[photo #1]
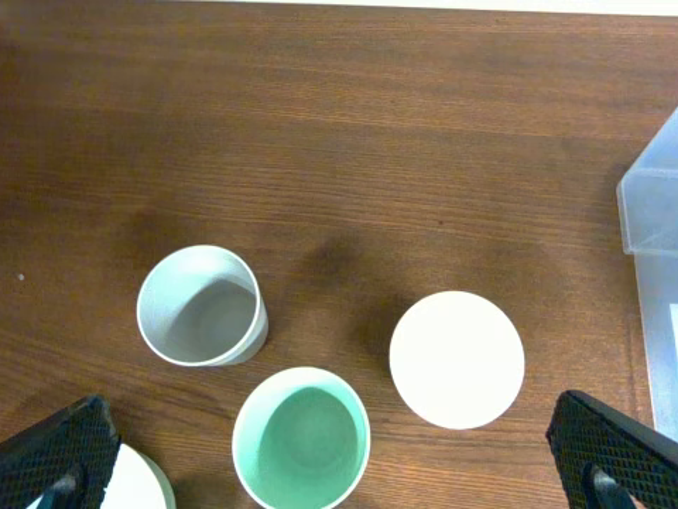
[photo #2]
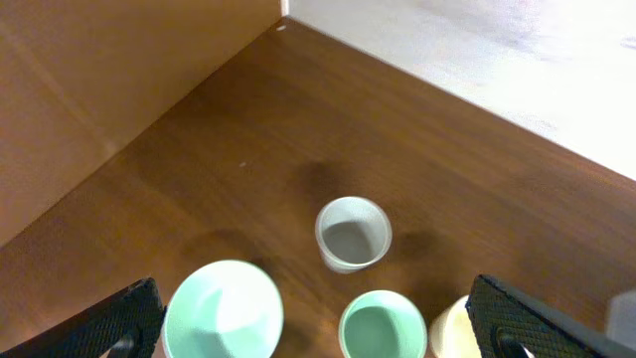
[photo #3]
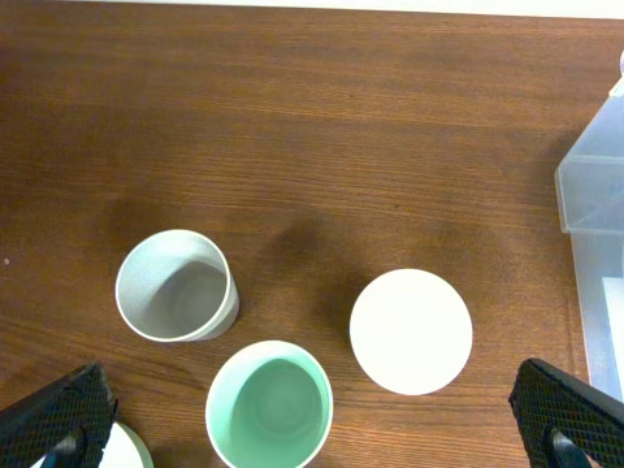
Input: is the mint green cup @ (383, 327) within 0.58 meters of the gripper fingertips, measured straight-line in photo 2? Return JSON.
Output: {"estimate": true}
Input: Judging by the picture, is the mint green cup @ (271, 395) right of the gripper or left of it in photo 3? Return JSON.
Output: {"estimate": "left"}
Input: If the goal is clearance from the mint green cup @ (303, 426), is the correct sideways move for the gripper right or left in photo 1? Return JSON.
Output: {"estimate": "right"}
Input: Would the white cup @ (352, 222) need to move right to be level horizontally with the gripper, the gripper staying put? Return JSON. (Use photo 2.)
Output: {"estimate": false}
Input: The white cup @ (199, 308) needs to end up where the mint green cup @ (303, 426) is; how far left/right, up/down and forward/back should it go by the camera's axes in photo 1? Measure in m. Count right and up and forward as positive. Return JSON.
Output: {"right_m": 0.083, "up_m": -0.082, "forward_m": -0.028}
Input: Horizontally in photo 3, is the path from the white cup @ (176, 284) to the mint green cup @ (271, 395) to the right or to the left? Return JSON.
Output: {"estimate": "right"}
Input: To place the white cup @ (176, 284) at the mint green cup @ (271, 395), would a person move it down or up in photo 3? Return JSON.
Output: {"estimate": "down"}
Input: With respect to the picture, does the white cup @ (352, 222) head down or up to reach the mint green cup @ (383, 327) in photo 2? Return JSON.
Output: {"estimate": "down"}
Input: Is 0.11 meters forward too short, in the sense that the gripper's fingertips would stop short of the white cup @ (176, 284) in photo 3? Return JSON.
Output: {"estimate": true}
